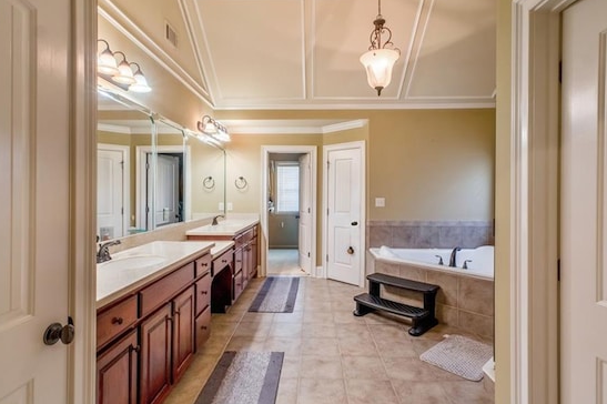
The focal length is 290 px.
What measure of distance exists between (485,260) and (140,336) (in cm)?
349

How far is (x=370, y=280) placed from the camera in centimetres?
329

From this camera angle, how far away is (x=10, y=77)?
800mm

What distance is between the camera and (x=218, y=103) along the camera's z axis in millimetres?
3973

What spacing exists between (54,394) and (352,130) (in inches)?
153

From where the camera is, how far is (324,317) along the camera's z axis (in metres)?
3.12

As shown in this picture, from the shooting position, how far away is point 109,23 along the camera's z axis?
6.24 ft

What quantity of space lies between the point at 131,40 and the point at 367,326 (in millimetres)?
3217

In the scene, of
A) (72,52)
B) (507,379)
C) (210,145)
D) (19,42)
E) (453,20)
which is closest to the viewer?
(19,42)

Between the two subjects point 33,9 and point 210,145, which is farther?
point 210,145

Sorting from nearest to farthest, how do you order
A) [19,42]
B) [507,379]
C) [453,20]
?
[19,42] → [507,379] → [453,20]

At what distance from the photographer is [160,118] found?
257 centimetres

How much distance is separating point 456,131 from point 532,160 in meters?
3.27

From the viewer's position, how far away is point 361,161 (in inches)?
159

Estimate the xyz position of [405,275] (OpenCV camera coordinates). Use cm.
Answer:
(113, 81, 326)

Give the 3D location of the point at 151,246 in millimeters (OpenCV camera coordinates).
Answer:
(-1212, 352, 2348)

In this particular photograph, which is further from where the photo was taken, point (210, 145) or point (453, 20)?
point (210, 145)

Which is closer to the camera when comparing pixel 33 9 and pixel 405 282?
pixel 33 9

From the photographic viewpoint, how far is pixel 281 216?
692 centimetres

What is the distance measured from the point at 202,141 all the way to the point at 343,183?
2024 mm

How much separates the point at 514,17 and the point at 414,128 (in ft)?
9.71

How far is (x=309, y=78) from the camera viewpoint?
3.62 m

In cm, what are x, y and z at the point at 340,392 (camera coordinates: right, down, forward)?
(24, 126, 200)
